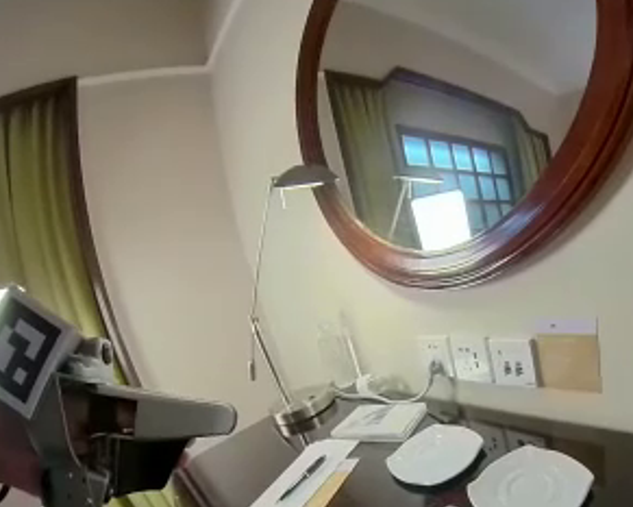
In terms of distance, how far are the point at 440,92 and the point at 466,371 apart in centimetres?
49.2

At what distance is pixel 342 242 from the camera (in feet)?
2.710

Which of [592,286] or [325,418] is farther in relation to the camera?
[325,418]

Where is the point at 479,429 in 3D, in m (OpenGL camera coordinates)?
(0.257, -0.287, -0.441)

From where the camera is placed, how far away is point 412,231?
2.027 ft

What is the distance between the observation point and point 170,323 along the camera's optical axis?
54.97 inches

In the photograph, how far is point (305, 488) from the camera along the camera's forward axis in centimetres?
46.7

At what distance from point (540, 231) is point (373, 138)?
1.351 feet

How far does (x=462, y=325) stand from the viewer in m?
0.549

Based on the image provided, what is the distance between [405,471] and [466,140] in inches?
20.23

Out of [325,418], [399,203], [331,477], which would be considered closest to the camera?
[331,477]

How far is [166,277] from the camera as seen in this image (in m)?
1.438

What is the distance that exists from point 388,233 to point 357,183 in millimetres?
147

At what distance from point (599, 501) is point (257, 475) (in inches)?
23.83

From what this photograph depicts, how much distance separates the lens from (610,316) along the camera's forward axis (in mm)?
302

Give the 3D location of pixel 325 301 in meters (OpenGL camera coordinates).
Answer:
(0.023, -0.141, -1.026)

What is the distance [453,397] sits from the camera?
0.590 m

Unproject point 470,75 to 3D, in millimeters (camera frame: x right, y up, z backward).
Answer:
(201, 282, -466)

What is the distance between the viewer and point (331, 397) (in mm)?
835

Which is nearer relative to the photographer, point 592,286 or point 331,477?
point 592,286

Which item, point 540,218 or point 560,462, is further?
point 540,218

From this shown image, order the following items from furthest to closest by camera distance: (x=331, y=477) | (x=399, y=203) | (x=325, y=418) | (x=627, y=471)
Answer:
(x=325, y=418)
(x=399, y=203)
(x=331, y=477)
(x=627, y=471)

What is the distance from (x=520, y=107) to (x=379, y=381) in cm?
65.1
